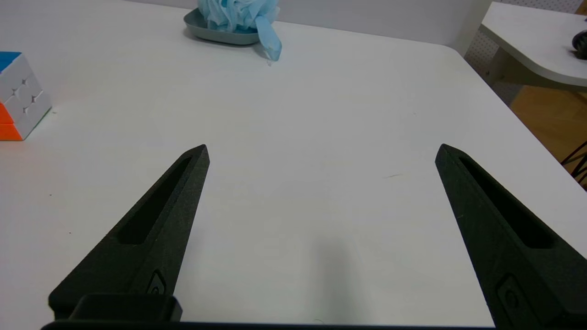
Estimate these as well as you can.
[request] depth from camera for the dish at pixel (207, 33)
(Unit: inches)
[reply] 17.6 inches
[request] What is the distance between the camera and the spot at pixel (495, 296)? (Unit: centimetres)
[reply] 8.0 centimetres
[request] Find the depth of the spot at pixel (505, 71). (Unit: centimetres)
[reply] 80.8 centimetres
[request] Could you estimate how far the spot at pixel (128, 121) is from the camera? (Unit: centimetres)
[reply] 29.6 centimetres
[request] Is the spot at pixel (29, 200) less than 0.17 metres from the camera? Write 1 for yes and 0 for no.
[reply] 0
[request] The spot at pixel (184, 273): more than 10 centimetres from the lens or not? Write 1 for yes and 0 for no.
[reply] 1
